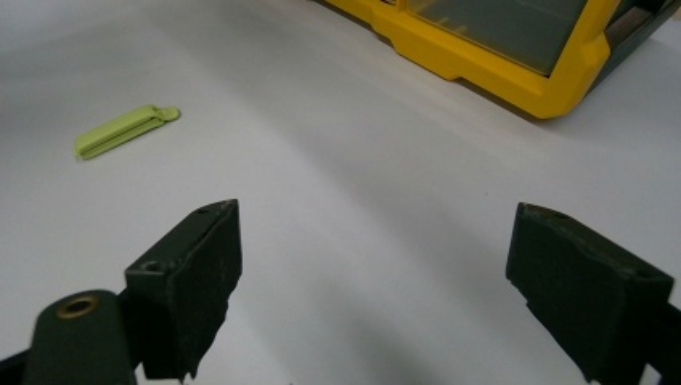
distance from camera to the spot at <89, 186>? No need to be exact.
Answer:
21 cm
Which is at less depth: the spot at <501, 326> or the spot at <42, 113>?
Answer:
the spot at <501, 326>
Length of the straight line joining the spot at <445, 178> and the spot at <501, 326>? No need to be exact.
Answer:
8 cm
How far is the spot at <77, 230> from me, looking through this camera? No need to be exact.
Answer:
20 cm
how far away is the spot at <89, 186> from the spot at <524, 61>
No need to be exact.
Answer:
28 cm
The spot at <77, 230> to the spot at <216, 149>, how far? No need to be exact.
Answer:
9 cm
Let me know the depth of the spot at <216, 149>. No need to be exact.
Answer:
22 cm
